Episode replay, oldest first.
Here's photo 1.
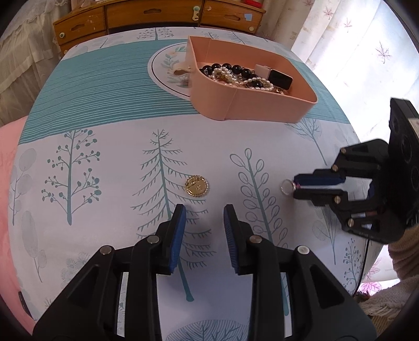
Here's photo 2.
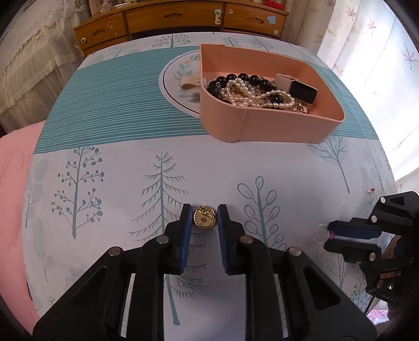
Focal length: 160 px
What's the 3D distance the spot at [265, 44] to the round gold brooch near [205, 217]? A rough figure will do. about 16 inches
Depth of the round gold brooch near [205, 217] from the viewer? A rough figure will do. about 5 inches
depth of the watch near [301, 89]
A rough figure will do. about 6 inches
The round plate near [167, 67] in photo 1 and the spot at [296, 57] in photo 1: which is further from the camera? the spot at [296, 57] in photo 1
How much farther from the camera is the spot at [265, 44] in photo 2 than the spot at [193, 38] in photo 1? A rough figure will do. 4 inches
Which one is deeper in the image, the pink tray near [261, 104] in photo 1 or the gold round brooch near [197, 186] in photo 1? the pink tray
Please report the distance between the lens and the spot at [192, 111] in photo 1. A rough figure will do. about 7 inches
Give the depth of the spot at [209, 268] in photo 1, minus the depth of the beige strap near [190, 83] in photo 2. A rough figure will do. -2 inches
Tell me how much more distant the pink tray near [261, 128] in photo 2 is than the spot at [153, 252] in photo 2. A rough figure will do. about 3 inches
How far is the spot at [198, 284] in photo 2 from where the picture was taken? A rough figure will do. about 4 inches
